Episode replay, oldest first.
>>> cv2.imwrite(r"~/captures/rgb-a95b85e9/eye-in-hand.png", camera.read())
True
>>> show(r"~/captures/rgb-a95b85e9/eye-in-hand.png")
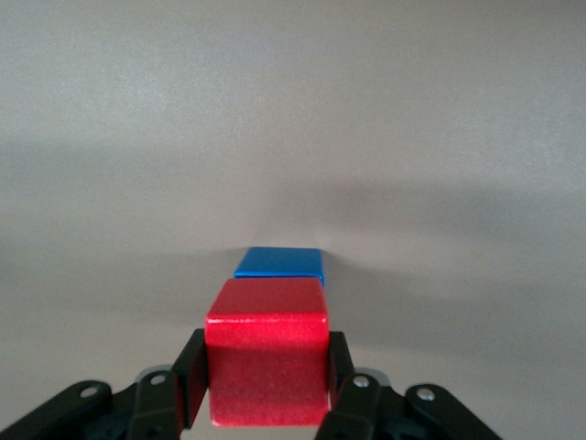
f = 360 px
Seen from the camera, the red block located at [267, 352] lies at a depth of 5.5 inches.
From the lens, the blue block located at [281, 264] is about 8.0 inches away.
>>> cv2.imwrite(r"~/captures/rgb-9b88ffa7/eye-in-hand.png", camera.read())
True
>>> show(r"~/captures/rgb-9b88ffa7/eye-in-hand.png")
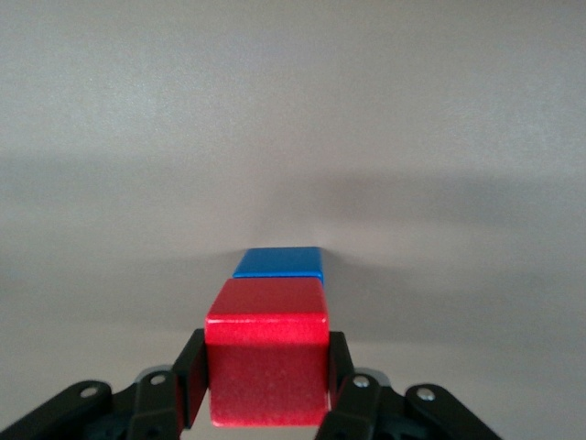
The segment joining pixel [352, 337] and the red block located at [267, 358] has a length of 4.6 inches.
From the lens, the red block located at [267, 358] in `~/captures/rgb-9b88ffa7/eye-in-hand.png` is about 5.5 inches away.
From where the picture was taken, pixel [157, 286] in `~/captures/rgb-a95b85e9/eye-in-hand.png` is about 9.6 inches away.
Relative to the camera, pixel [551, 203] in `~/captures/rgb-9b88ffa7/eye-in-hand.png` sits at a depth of 8.6 inches.
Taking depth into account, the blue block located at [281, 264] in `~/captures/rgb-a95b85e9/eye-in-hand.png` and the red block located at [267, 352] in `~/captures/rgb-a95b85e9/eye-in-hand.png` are 2.7 inches apart.
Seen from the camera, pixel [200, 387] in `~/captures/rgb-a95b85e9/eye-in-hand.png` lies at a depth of 5.4 inches.
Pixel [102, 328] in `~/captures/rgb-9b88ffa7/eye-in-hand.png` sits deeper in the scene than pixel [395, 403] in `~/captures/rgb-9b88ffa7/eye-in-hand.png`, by 5.5 inches.
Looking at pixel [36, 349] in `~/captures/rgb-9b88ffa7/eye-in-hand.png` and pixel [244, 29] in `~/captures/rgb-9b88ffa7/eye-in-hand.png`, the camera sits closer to pixel [244, 29] in `~/captures/rgb-9b88ffa7/eye-in-hand.png`.
